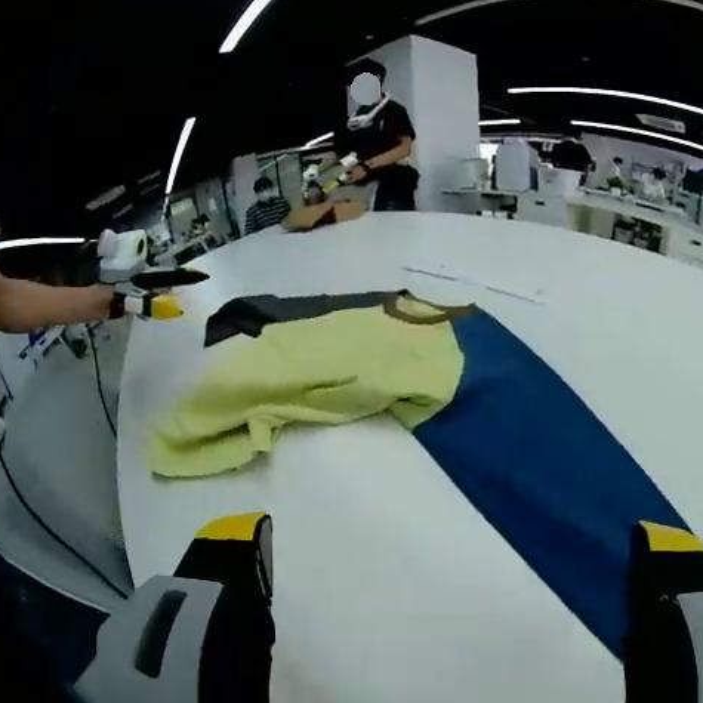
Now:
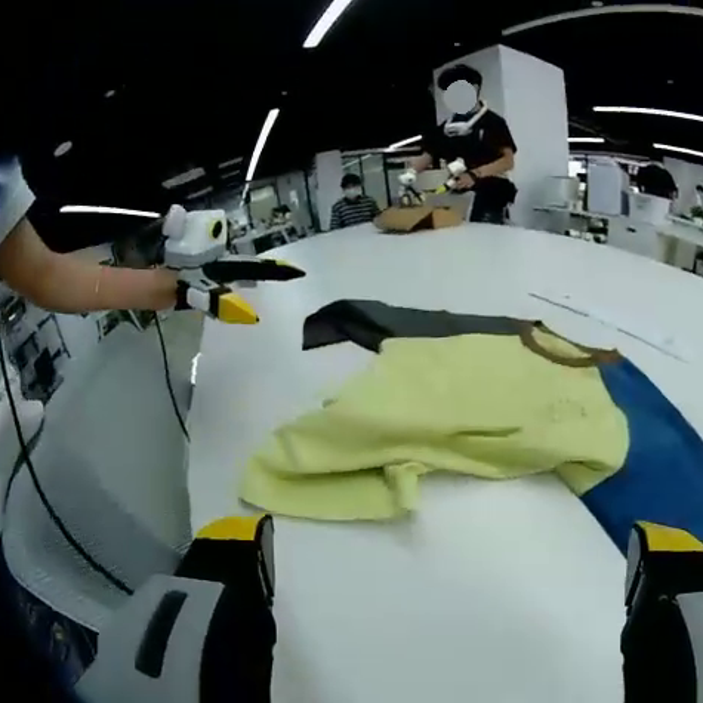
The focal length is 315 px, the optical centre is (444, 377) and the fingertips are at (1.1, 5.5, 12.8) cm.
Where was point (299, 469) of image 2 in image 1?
[187, 436]
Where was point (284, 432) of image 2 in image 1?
[180, 410]
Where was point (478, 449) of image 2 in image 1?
[324, 400]
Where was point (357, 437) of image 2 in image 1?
[230, 403]
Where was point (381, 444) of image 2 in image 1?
[247, 406]
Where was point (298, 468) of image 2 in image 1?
[186, 436]
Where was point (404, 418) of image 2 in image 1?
[262, 380]
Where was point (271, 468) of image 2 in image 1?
[170, 440]
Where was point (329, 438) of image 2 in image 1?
[208, 408]
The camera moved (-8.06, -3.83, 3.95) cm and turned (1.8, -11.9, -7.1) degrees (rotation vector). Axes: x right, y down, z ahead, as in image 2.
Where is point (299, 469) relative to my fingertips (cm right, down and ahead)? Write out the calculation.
Same point in image 1: (187, 436)
Lens distortion: significant, but it mostly cancels in the depth
With the camera's turn undone = (187, 436) rotated by (-1.8, 11.9, 7.1) degrees = (275, 413)
Parallax in y = 413 - 469 = -56 px
Pixels from centre = 413 - 377 = 36 px
Depth = (focal length * move down - pixels from centre * move ahead) / parallax = (315 * (-3.83) - 36 * 3.95) / (-56) = (-1206.45 - 142.2) / (-56) = -1348.65 / (-56) = 24.1 cm
Right of the camera: about -12.4 cm
Down from the camera: about 7.8 cm
From the fingertips = (right, down, depth) - fingertips = (-12.4, 7.8, 24.1) - (1.1, 5.5, 12.8) = (-13.5, 2.3, 11.3) cm
Between the fingers? no
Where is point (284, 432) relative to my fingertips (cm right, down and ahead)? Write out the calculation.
Same point in image 1: (180, 410)
Lens distortion: too large to triangulate
Estimated depth: about 25.7 cm
Right of the camera: about -14.5 cm
Down from the camera: about 5.0 cm
From the fingertips = (right, down, depth) - fingertips = (-14.5, 5.0, 25.7) - (1.1, 5.5, 12.8) = (-15.6, -0.5, 12.9) cm
Between the fingers? no
